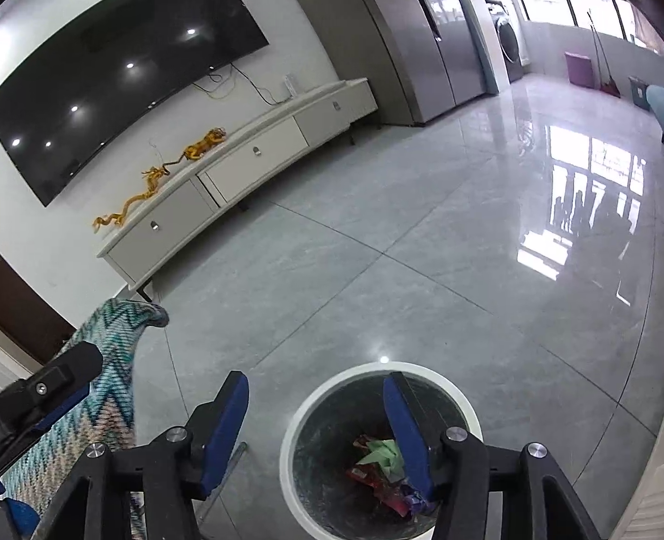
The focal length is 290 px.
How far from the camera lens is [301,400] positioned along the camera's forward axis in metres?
0.660

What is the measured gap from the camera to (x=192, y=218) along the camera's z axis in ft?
4.387

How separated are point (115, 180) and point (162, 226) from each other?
18.08 inches

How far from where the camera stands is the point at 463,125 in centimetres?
146.0

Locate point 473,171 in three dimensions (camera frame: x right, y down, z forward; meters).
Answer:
(0.599, -0.433, 1.090)

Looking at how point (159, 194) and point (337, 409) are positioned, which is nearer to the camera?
point (337, 409)

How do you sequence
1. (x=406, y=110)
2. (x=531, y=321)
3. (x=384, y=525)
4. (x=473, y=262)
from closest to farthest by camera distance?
(x=384, y=525) → (x=531, y=321) → (x=473, y=262) → (x=406, y=110)

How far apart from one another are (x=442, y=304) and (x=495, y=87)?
6.973ft

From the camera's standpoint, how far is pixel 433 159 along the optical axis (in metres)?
1.264

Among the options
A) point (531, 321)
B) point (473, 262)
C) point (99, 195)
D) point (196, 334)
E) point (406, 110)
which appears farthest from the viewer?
point (406, 110)

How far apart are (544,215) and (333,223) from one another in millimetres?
803

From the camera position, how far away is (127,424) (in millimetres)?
206

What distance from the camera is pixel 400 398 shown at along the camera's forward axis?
0.097 m

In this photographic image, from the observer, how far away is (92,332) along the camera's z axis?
0.316 m

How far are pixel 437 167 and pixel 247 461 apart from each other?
1.313 meters

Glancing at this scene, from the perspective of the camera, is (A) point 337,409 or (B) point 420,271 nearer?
(A) point 337,409

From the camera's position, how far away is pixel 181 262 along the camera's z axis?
149.5 cm

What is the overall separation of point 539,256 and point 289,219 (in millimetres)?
1027

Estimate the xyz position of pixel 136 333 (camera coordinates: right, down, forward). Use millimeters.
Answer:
(-270, 81, 329)

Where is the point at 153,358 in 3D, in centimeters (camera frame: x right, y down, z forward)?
(-74.1, 35.1, 100.1)

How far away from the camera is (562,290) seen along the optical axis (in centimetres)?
58.8

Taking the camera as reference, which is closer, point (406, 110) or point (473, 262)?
point (473, 262)

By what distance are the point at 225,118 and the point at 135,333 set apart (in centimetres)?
156.2
